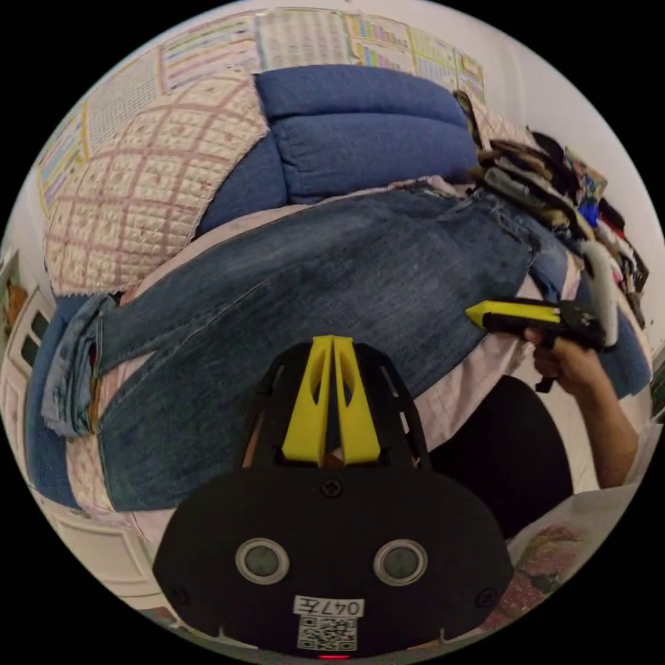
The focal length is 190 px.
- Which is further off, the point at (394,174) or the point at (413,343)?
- The point at (394,174).
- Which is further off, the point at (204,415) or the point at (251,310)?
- The point at (251,310).
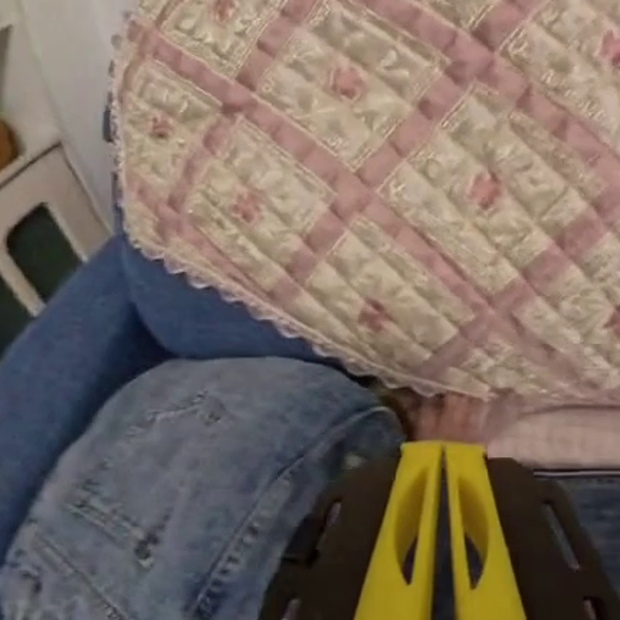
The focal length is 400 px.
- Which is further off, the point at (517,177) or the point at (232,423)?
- The point at (232,423).
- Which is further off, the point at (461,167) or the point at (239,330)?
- The point at (239,330).
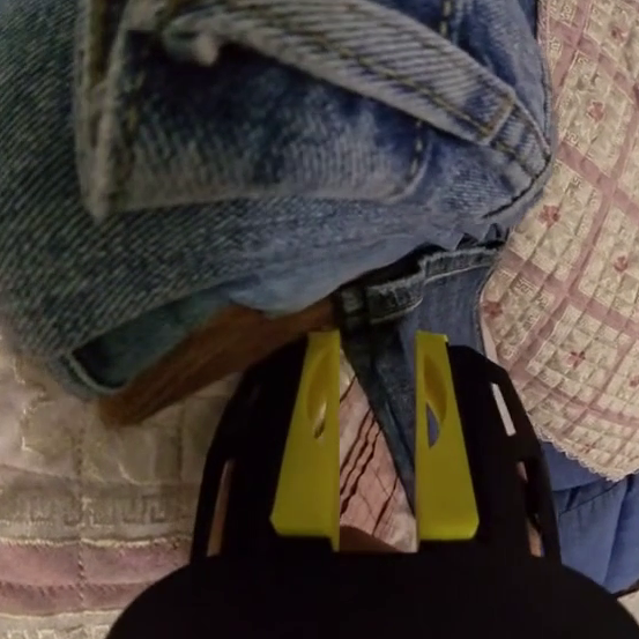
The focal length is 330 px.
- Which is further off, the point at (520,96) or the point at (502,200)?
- The point at (502,200).
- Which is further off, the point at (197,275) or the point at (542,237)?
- The point at (542,237).
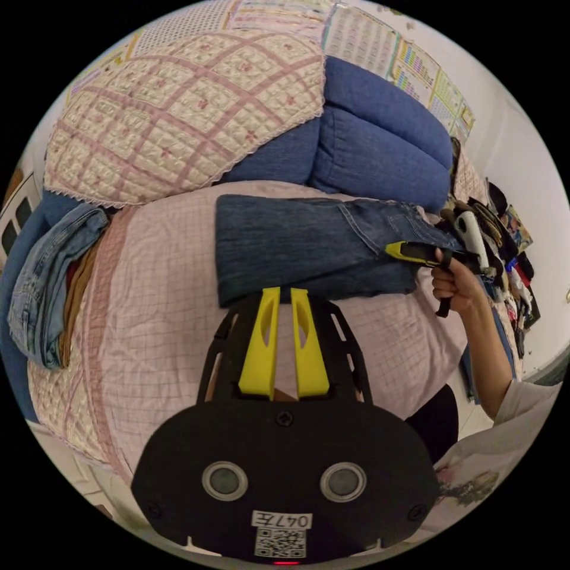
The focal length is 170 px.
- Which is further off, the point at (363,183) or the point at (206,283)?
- The point at (363,183).
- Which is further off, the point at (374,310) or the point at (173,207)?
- The point at (173,207).
